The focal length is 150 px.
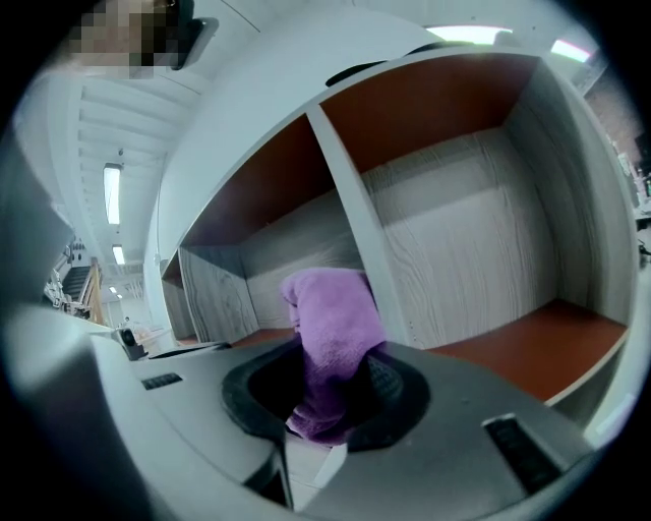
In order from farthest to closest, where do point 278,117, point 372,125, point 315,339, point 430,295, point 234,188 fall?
point 278,117, point 430,295, point 234,188, point 372,125, point 315,339

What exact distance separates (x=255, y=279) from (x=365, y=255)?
0.976ft

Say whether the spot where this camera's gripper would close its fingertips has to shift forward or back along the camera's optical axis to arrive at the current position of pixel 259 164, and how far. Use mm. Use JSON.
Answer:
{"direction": "forward", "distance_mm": 27}

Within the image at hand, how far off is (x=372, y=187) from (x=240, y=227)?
0.234 m

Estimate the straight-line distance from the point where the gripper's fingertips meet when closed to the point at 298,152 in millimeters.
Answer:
160

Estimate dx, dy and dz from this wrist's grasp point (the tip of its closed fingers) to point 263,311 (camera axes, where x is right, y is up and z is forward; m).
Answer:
(-0.127, -0.069, 0.205)

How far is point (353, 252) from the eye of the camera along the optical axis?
22.1 cm

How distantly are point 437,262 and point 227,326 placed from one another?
1.224ft

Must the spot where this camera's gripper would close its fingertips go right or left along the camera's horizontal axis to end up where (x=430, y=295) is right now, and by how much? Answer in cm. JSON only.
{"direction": "right", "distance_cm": 14.6}

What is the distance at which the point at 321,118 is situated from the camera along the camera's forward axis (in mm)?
89

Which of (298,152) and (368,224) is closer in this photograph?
(368,224)

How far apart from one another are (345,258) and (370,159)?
0.469 feet

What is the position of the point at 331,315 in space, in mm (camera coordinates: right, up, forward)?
(3, -33, 81)

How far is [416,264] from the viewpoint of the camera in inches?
7.19

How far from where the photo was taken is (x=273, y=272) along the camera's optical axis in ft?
0.958

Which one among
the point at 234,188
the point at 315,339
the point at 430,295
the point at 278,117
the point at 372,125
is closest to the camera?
the point at 315,339

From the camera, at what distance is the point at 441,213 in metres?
0.165

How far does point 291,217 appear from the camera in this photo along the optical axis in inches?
10.52

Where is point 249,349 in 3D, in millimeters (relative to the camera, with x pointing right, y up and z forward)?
(-40, -49, 68)

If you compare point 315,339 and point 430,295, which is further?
point 430,295

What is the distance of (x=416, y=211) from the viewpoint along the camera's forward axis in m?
0.179

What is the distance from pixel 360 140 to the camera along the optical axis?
0.140m

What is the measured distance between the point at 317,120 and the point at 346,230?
152mm

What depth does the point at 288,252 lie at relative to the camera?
0.273 m

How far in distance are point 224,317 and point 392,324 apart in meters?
0.306

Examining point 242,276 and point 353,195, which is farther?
point 242,276

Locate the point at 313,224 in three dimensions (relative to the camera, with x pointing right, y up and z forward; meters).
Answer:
(-0.019, 0.052, 0.247)
